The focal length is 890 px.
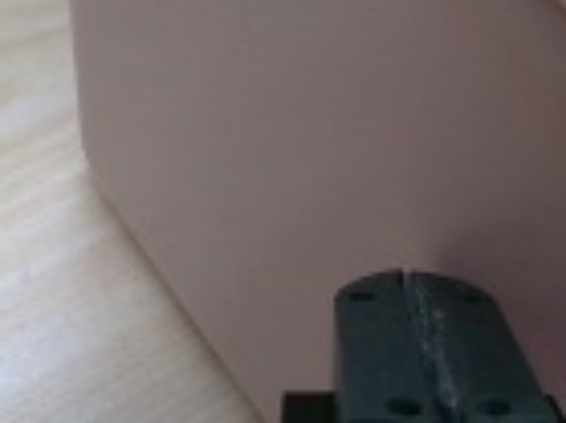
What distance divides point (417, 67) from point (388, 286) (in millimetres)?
30

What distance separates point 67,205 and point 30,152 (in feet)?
0.06

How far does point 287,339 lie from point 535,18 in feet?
0.32

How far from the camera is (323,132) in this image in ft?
0.37

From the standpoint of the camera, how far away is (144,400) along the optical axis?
0.596 ft

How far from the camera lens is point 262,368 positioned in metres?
0.17

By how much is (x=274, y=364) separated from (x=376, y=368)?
0.08 meters

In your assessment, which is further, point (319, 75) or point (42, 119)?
point (42, 119)

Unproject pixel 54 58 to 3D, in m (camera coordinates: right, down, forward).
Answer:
(-0.057, -0.038, 0.234)

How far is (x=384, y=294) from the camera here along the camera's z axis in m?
0.11

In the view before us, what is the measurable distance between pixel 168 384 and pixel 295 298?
0.150 feet

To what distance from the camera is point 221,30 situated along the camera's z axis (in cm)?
12.5

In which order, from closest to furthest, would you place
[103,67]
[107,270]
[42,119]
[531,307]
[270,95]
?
[531,307], [270,95], [103,67], [107,270], [42,119]

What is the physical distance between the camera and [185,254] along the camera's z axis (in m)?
0.18

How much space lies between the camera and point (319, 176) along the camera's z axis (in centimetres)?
12.0

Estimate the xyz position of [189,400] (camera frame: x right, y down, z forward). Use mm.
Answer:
(-19, 40, 183)

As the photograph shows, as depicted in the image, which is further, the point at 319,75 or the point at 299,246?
the point at 299,246

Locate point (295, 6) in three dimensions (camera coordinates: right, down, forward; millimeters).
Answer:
(2, -23, 101)

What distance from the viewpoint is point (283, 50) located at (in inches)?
4.34

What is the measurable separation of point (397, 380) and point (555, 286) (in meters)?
0.02

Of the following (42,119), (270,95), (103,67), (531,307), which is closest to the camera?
(531,307)

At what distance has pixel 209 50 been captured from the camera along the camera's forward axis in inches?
5.21
